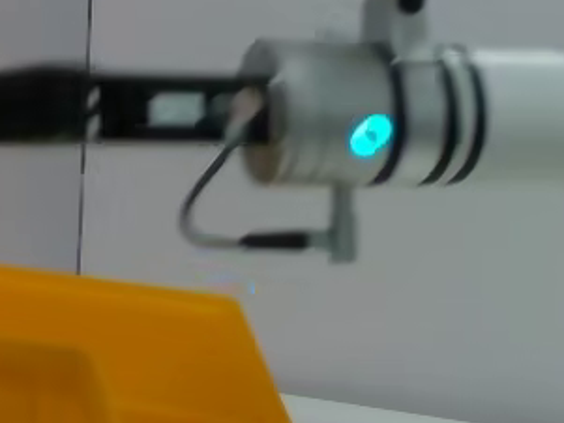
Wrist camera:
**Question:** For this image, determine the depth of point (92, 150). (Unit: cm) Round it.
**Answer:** 89 cm

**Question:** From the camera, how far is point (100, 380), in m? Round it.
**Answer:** 0.43 m

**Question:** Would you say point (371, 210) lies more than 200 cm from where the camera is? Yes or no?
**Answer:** no

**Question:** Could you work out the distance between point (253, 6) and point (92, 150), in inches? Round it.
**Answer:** 7 in

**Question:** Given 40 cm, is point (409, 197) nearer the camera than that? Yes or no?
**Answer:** no

